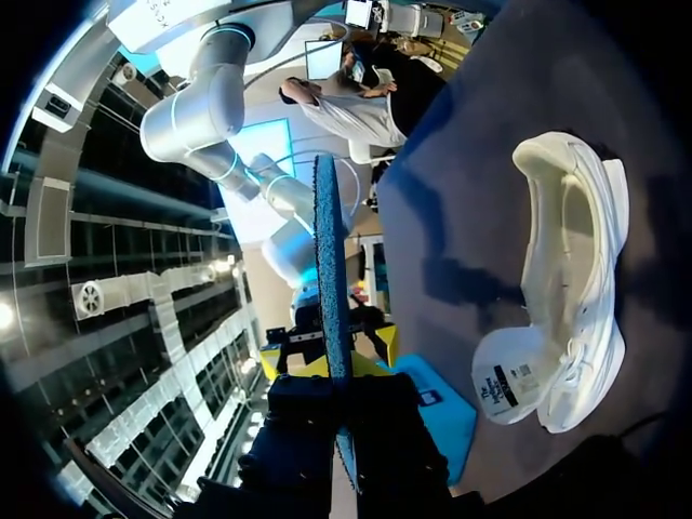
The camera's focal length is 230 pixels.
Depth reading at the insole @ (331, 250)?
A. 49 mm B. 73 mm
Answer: B. 73 mm
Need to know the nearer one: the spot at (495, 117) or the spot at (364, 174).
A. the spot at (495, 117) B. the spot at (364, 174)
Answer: A. the spot at (495, 117)
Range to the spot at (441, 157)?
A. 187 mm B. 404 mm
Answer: B. 404 mm
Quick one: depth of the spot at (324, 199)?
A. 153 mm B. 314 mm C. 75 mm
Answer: C. 75 mm
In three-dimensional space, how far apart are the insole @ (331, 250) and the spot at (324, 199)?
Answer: 18 mm.
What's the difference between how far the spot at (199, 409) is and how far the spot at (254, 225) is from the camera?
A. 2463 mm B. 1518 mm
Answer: B. 1518 mm
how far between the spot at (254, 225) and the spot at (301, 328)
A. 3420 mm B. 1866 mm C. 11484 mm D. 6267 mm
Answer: B. 1866 mm
